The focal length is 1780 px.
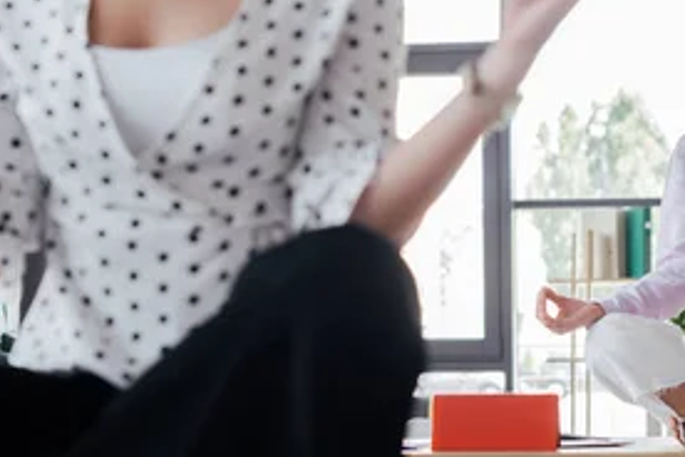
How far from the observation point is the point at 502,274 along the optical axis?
6963 mm

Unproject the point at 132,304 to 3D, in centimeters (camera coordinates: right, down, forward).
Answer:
(-18, 6, 153)

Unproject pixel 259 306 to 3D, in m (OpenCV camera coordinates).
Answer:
(-0.06, 0.06, 1.33)

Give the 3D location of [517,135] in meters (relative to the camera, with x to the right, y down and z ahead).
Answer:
(0.69, -0.37, 6.98)

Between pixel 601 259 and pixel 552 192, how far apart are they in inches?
12.9

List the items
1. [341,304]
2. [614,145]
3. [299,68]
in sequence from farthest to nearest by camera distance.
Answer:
1. [614,145]
2. [299,68]
3. [341,304]

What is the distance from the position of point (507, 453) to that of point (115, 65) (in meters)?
2.17

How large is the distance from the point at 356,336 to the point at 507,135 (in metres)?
5.74

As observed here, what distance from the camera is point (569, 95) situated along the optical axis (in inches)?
273

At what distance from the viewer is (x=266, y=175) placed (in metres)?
1.55

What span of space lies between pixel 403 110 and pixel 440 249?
569mm

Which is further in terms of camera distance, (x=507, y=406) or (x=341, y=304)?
(x=507, y=406)

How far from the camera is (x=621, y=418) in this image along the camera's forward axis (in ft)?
22.7

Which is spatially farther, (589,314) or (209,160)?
(589,314)

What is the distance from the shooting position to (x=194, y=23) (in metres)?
1.60

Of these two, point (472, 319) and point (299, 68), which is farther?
point (472, 319)

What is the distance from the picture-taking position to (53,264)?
1.61 m

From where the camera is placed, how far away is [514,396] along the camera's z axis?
3.77 meters

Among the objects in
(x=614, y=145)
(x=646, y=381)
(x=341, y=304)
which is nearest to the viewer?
(x=341, y=304)

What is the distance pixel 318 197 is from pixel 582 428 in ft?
18.3

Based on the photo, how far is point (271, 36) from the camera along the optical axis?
1.56 metres

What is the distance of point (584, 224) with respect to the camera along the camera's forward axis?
693 centimetres

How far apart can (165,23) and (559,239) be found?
17.9 feet
